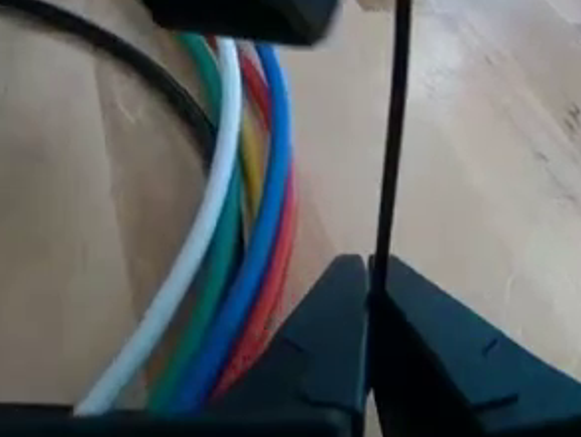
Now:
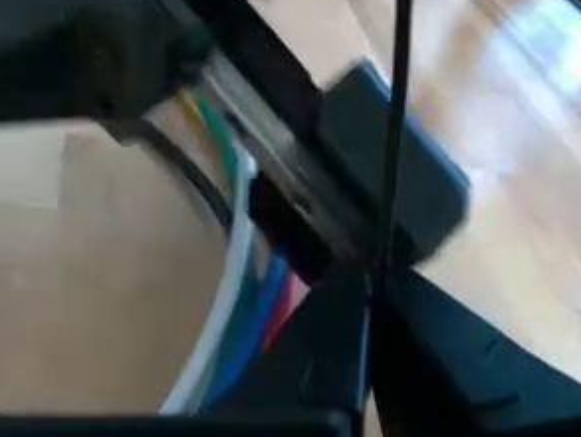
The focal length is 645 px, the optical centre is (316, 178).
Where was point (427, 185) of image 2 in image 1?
moved
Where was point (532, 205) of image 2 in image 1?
[481, 46]
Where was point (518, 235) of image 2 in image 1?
[464, 79]
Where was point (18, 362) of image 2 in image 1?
out of view
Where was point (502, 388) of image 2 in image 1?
on the gripper
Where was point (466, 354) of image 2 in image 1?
on the gripper
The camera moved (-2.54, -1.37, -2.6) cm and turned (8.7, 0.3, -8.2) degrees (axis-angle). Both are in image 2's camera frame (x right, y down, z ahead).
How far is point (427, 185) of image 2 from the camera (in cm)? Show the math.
In image 1: it moved, so can't triangulate
Depth by eye ≈ 9.8 cm
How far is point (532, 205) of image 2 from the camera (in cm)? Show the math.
In image 1: (481, 46)
Lens distortion: small
Corrected for the turn = (481, 46) rotated by (-8.7, -0.3, 8.2) degrees = (485, 170)
Disparity in x = 485 - 532 = -47 px
Pixels from centre = 485 - 316 = 169 px
Depth = (focal length * move right - pixels from centre * move ahead) / disparity = (645 * (-2.54) - 169 * (-2.6)) / (-47) = (-1638.3 - (-439.4)) / (-47) = -1198.9 / (-47) = 25.5 cm
